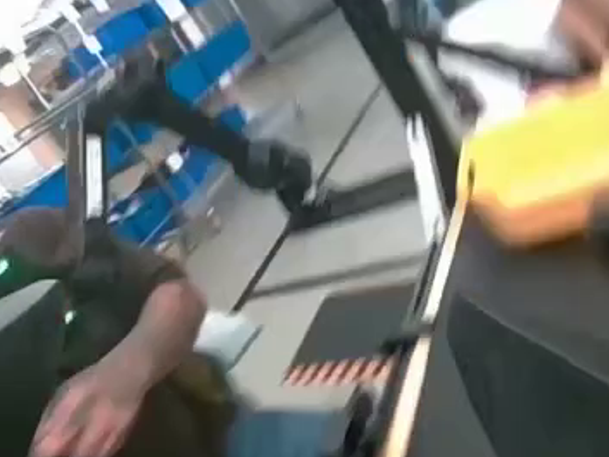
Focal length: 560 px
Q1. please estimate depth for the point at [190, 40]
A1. ~4.09 m

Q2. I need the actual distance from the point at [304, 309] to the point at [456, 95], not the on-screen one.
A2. ~1.19 m

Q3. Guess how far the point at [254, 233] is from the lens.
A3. ~3.46 m

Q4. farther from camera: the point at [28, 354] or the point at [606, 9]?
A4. the point at [606, 9]

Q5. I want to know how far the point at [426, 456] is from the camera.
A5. ~0.45 m

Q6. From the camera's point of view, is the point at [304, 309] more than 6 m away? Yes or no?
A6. no

